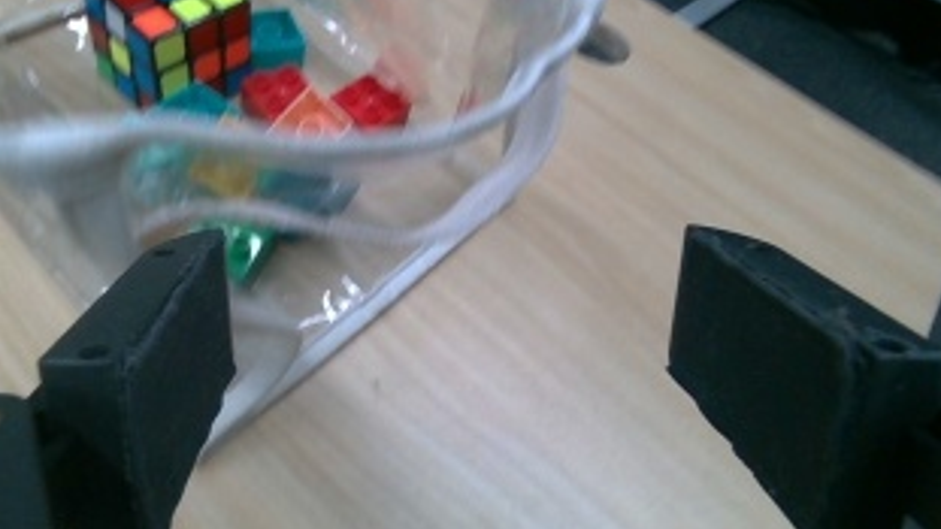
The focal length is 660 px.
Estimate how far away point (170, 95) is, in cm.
31.1
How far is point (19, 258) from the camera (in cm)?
27.0
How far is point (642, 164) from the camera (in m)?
0.384
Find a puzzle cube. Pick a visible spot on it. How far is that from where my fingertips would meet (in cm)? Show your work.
Where the fingertips would meet: at (447, 259), depth ≈ 11.2 cm
Puzzle cube: at (167, 10), depth ≈ 29.4 cm
Ahead = object depth − fingertip depth = 29.4 − 11.2 = 18.2 cm
Right of the fingertips ≈ -11.1 cm
Down from the fingertips ≈ -10.1 cm
Total distance = √(ahead² + right² + down²) = √(18.2² + (-11.1)² + (-10.1)²) = 23.6 cm
